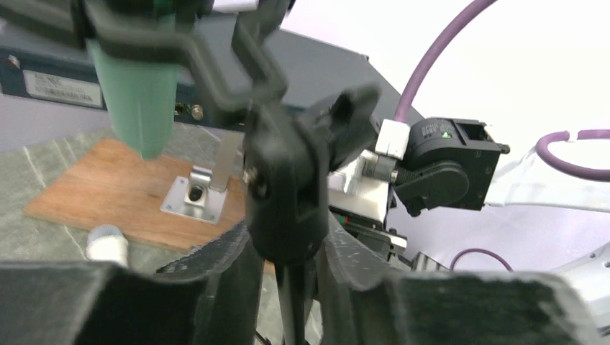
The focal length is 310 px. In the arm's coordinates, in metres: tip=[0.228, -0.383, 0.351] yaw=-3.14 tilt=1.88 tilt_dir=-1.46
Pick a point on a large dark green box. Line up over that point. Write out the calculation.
Large dark green box: pixel (57, 72)
Going straight down, the gripper lands: below the image
Offset right in the image ≈ -0.188 m
Offset up in the image ≈ 0.125 m
Image right, in the arm's axes = (cos(yaw), sin(yaw)) = (cos(-3.14), sin(-3.14)) = (-1.000, -0.002)
Image up, in the arm's axes = (-sin(yaw), cos(yaw)) = (0.002, -1.000)
Move = offset right × image right + offset up × image up = -0.188 × (-1.000, -0.002) + 0.125 × (0.002, -1.000) = (0.188, -0.125) m
New position = tip + move = (0.228, -0.383) + (0.188, -0.125) = (0.416, -0.508) m
Distance to move = √(0.188² + (-0.125)²) = 0.226 m
Already lined up (within 0.02 m)? 0.226 ≥ 0.02, so no
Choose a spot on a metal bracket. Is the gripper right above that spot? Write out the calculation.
Metal bracket: pixel (193, 201)
Going straight down, the gripper lands: below the image
Offset right in the image ≈ -0.101 m
Offset up in the image ≈ 0.312 m
Image right, in the arm's axes = (cos(yaw), sin(yaw)) = (cos(-3.14), sin(-3.14)) = (-1.000, -0.002)
Image up, in the arm's axes = (-sin(yaw), cos(yaw)) = (0.002, -1.000)
Move = offset right × image right + offset up × image up = -0.101 × (-1.000, -0.002) + 0.312 × (0.002, -1.000) = (0.102, -0.312) m
New position = tip + move = (0.228, -0.383) + (0.102, -0.312) = (0.330, -0.695) m
Distance to move = √(0.102² + (-0.312)²) = 0.328 m
Lined up (within 0.02 m)? 0.328 ≥ 0.02, so no
